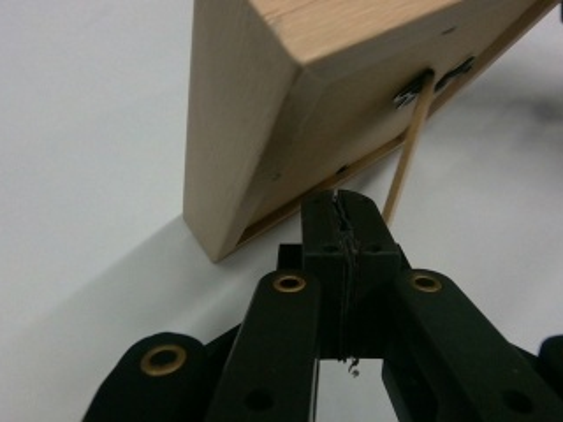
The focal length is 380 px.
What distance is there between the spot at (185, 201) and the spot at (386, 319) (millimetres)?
94 millimetres
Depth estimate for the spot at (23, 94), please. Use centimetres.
22.6 centimetres
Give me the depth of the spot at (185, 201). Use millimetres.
148 millimetres
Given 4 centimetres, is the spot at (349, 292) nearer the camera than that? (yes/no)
No
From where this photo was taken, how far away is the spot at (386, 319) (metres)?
0.079 metres
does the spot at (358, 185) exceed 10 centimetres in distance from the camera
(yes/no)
Yes
